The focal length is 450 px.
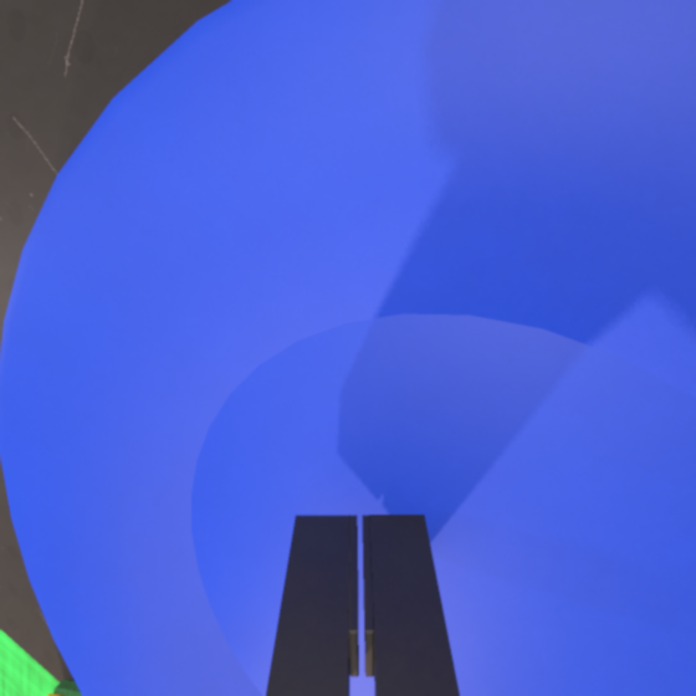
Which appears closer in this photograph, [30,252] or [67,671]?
[30,252]

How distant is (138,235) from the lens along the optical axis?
9.9 centimetres

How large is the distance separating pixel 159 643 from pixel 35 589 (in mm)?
45

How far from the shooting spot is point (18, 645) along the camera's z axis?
225 mm

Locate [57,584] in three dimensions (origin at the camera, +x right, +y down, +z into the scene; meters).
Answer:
(-0.096, 0.078, 0.149)

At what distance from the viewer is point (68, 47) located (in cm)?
11.5

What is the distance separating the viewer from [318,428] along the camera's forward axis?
109mm

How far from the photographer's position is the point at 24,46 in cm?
12.1

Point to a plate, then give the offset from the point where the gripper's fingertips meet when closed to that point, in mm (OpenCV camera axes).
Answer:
(370, 341), offset (2, -45, -7)

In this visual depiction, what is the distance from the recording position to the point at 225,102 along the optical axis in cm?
7.9

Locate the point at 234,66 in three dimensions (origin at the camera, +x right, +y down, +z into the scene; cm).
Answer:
(-1.9, -4.7, 7.6)

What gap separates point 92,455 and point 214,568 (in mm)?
51

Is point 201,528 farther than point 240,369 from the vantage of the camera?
Yes

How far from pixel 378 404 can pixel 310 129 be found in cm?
5.7

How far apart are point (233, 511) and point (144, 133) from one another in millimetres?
98

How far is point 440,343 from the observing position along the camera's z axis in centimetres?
9.1

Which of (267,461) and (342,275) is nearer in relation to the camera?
(342,275)

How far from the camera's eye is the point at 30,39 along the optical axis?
4.69 inches
